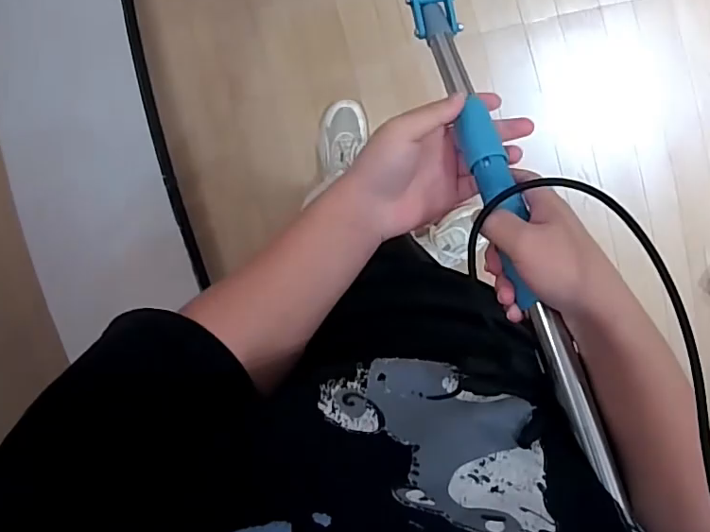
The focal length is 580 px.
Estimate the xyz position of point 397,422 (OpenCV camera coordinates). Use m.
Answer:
(0.023, 0.091, 0.330)

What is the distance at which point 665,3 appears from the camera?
1196 millimetres

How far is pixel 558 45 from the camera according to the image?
4.144 feet

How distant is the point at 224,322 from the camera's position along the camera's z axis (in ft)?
1.284

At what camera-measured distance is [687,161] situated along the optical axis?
1.294 m

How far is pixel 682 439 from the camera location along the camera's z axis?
0.324 m

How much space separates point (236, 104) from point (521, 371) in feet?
3.895

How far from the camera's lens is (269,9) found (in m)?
1.304

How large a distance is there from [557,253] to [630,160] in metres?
1.156

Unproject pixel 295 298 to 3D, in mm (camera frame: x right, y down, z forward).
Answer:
(-43, 23, 412)

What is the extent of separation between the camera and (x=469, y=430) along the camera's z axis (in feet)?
1.091

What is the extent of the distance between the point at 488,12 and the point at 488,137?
0.966m

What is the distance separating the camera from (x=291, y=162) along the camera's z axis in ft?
4.453

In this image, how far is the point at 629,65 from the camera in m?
1.259

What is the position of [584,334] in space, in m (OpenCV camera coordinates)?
(0.145, 0.047, 0.351)
